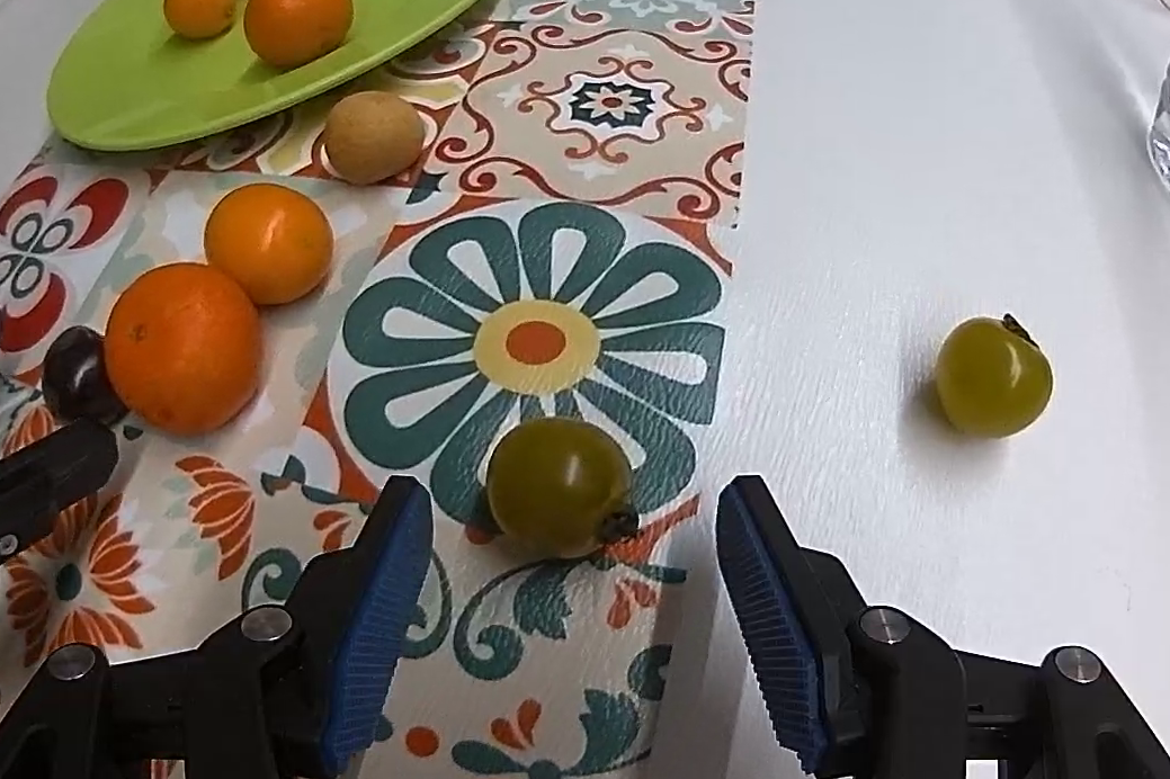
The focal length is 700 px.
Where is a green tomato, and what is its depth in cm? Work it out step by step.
Location: (561, 484)
Edge pixels: (483, 495), (632, 481)
Size in pixels = √((632 - 483)² + (495 - 481)²) = 150 px
Actual size ≈ 2.8 cm
Distance = focal length × actual size / size in pixels = 700 × 2.8 / 150 = 13.1 cm
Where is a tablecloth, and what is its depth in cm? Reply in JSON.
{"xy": [957, 36], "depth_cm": 23.6}
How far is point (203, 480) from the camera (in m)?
0.146
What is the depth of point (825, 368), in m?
0.154
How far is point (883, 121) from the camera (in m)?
0.205
